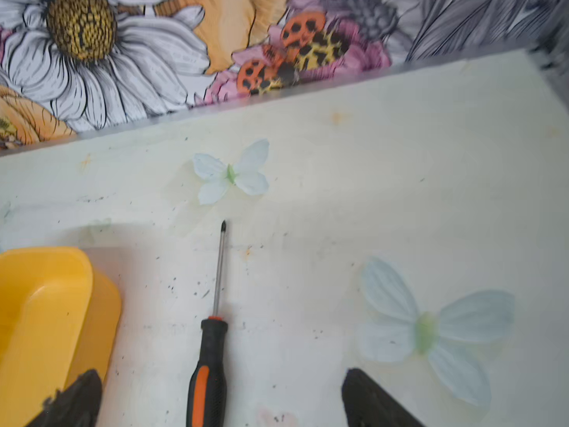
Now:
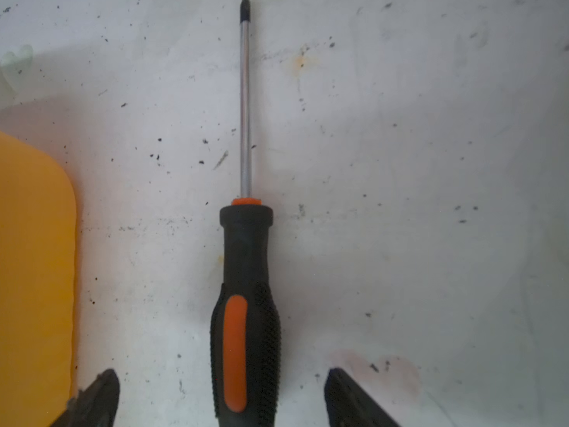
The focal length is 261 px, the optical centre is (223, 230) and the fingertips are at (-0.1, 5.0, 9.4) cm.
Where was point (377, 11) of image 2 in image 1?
[281, 235]
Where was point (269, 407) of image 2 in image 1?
out of view
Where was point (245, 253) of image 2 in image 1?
[211, 344]
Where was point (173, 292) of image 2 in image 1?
[169, 368]
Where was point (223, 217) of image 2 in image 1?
[202, 325]
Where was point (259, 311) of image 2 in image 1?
[215, 375]
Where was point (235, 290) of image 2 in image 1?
[204, 363]
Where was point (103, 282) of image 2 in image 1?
[126, 360]
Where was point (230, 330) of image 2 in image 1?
[198, 384]
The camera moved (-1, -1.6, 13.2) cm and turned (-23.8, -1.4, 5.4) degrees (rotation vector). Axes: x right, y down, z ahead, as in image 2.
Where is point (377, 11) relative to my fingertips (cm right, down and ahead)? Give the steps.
Same point in image 1: (281, 235)
Lens distortion: small, but non-square pixels can throw off triangulation
Depth ≈ 12.2 cm
Right of the camera ≈ 7.2 cm
Down from the camera ≈ -9.6 cm
Offset = (right, down, depth) - fingertips = (7.2, -9.6, 12.2) - (-0.1, 5.0, 9.4) = (7.3, -14.6, 2.8) cm
Between the fingers? no
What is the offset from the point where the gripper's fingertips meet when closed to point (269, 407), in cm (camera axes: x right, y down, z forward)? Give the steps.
Same point in image 1: out of view, so can't triangulate
Depth ≈ 10.6 cm
Right of the camera ≈ 1.9 cm
Down from the camera ≈ 6.7 cm
Offset = (right, down, depth) - fingertips = (1.9, 6.7, 10.6) - (-0.1, 5.0, 9.4) = (2.0, 1.7, 1.2) cm
Between the fingers? no
